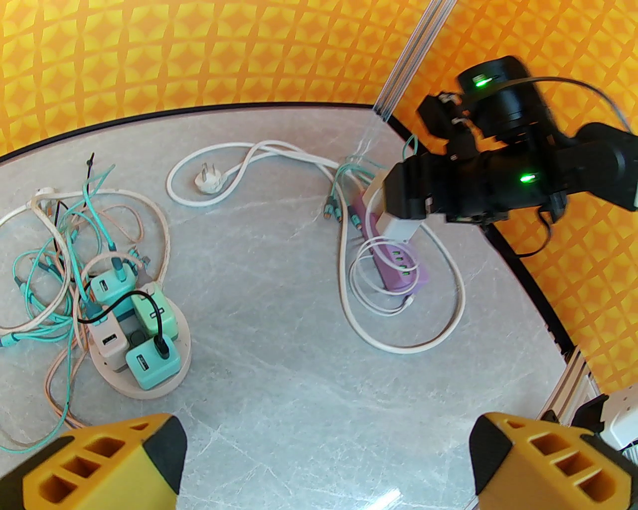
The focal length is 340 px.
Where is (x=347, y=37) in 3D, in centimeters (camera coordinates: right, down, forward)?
(5.9, -46.5, 55.2)

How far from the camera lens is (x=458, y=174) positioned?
0.285 meters

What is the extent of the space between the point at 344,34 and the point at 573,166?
1.839 ft

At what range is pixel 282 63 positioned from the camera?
21.49 inches

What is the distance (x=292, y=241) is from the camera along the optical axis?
0.417 meters

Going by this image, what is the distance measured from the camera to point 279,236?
414 mm

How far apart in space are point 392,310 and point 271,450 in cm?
22.2

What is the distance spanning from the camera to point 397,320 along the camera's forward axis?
40.1 cm

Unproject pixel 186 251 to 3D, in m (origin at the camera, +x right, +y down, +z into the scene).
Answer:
(-0.149, -0.017, 0.358)

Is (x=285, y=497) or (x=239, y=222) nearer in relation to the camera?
(x=285, y=497)

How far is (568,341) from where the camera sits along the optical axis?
1.716 feet

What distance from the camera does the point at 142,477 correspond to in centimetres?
6.2

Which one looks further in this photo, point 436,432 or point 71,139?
point 71,139

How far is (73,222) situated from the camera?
32.1 centimetres

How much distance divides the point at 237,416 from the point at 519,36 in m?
0.782

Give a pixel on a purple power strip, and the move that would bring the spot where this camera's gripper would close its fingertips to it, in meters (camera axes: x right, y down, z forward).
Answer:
(403, 274), offset (0.112, -0.036, 0.322)

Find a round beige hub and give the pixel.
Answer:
[145,338]

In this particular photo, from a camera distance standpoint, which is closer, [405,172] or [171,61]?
[405,172]

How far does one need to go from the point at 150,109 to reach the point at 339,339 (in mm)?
492
